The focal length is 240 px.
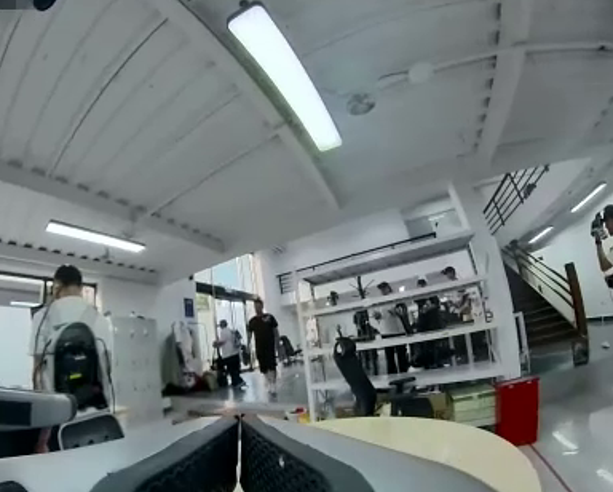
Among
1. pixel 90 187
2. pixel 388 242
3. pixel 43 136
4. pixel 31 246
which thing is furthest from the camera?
pixel 388 242

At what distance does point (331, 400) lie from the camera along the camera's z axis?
2.383 m

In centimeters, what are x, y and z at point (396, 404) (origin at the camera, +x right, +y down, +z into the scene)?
(70.0, 106.5, 149.5)

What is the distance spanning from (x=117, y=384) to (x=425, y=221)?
9270 mm

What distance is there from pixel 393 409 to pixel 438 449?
3.341ft

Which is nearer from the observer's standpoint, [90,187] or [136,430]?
[90,187]

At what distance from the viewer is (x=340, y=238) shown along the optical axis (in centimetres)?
820.0

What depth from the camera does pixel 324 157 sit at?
260.3 centimetres

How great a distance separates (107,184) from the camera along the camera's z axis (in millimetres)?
1936

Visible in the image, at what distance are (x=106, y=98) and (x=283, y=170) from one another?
177.1cm

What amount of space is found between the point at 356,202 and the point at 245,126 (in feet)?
5.892

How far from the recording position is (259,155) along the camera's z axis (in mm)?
2342

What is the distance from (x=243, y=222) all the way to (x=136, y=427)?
12.022ft

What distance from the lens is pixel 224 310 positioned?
5.316 metres

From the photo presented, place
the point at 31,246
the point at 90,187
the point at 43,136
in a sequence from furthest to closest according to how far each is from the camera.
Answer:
1. the point at 31,246
2. the point at 90,187
3. the point at 43,136

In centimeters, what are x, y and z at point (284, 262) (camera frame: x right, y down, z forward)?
(-67.9, 53.1, 788.7)

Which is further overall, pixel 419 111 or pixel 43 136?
pixel 419 111

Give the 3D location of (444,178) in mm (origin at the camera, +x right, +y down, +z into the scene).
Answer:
(1674, -849, 2929)

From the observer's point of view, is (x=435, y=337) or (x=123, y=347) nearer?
(x=435, y=337)

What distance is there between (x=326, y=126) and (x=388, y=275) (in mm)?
6207

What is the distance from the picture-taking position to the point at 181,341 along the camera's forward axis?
4.103 m

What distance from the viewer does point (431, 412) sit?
1553 mm

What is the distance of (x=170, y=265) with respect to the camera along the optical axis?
4.260m
